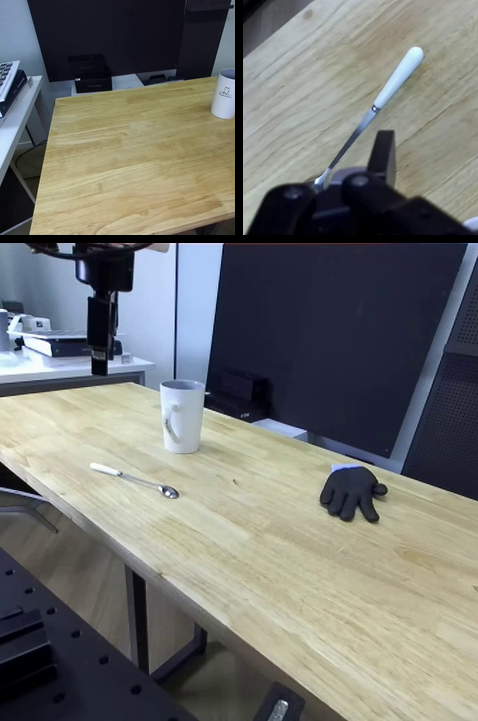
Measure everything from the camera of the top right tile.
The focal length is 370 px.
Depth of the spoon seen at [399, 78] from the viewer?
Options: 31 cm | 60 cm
31 cm
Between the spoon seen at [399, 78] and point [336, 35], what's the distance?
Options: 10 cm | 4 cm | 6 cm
6 cm
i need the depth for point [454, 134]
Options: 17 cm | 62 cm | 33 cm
33 cm
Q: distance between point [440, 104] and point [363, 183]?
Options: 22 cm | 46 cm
22 cm
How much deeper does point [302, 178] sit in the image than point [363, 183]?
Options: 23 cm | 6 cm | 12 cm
23 cm
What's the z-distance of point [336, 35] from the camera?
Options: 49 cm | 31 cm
31 cm
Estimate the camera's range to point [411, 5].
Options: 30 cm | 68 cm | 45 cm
30 cm
